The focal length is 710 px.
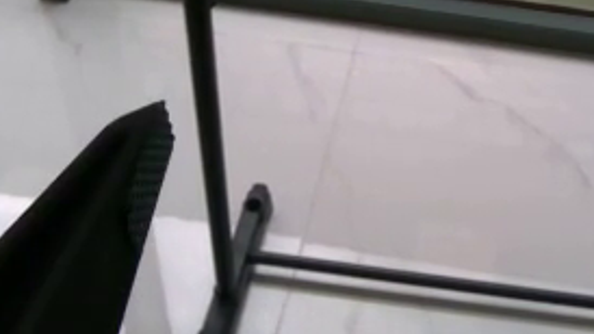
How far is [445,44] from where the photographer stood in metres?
1.330

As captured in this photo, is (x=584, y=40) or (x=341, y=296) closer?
(x=341, y=296)

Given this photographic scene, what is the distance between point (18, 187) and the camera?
41.50 inches

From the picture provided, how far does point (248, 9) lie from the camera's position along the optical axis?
1397 millimetres

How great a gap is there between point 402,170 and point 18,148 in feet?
1.909

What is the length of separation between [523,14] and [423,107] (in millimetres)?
339

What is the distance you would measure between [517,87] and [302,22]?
430 millimetres

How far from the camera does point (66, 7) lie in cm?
137.9

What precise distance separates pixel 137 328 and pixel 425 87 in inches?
25.22

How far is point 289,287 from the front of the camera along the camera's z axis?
956mm

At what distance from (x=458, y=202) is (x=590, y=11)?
61.4 centimetres

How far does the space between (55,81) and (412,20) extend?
2.162 ft

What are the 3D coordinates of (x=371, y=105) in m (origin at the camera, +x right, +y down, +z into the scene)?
(0.128, -0.105, 1.206)

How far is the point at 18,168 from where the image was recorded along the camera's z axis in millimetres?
1083

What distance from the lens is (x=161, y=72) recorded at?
1252 mm

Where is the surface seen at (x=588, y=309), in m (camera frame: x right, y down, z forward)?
(0.393, 0.193, 0.922)

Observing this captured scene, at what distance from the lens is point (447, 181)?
1.085 metres

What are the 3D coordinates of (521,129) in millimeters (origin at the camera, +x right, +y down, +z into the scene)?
(382, -64, 1171)

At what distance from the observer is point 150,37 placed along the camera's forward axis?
52.03 inches

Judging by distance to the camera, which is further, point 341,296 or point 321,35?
point 321,35
